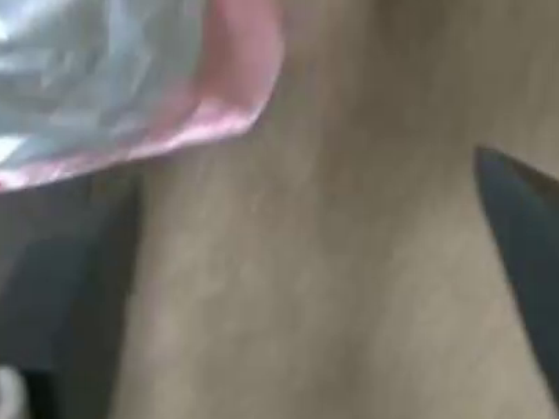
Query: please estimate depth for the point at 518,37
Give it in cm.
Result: 55 centimeters
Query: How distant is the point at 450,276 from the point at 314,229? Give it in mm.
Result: 136 millimeters
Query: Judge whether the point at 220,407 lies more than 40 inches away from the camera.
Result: no
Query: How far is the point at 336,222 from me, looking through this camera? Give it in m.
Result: 0.61 meters
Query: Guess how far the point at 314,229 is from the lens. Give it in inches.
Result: 24 inches
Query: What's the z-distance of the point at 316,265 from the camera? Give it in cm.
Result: 61 centimeters
